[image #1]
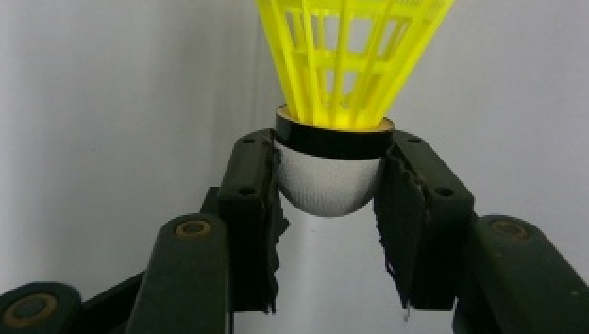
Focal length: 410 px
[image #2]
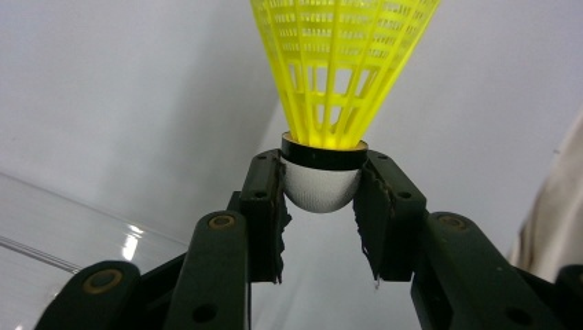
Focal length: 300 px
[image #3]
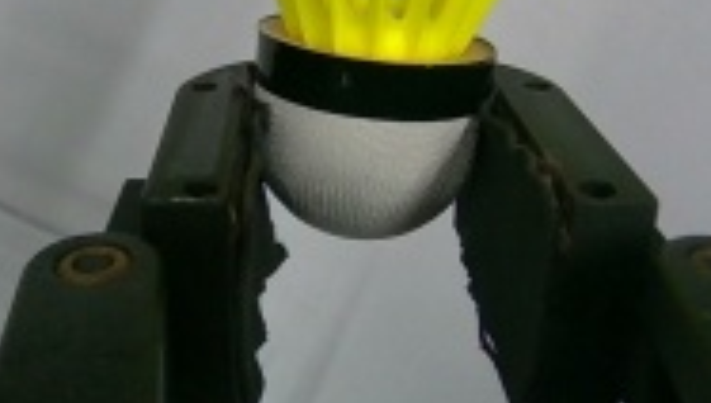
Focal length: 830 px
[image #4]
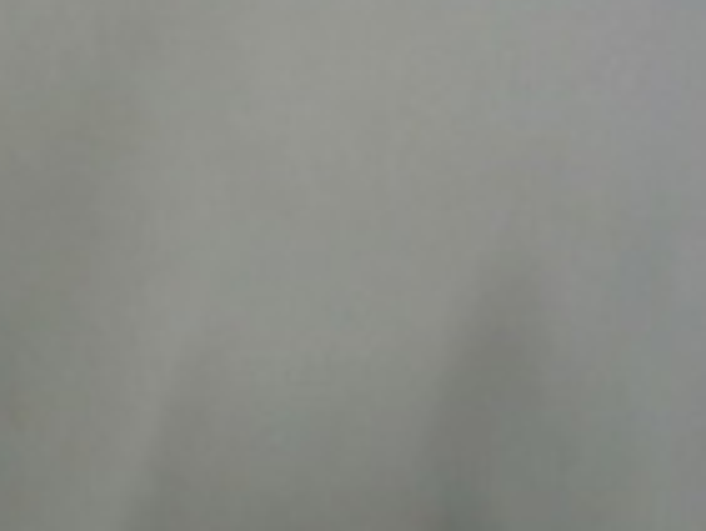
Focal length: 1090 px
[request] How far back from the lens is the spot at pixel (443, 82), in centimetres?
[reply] Roughly 18 cm
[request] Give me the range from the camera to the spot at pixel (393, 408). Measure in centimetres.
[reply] Roughly 16 cm
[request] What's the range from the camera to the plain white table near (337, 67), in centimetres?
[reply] Roughly 18 cm
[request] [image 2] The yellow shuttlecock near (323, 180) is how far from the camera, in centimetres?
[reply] Roughly 9 cm
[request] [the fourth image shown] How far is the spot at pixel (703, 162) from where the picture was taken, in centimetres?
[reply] Roughly 18 cm
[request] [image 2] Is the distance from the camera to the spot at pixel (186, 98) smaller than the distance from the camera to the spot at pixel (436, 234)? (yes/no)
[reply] No
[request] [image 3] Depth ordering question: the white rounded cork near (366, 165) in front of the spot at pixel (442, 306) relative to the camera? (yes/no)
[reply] Yes
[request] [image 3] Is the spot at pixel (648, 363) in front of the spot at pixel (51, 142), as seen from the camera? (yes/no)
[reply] Yes
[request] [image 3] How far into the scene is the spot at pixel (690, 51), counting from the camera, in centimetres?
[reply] Roughly 29 cm
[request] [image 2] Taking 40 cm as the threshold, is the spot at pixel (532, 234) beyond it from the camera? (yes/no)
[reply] No
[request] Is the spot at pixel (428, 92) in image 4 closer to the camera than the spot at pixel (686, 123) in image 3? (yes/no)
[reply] Yes
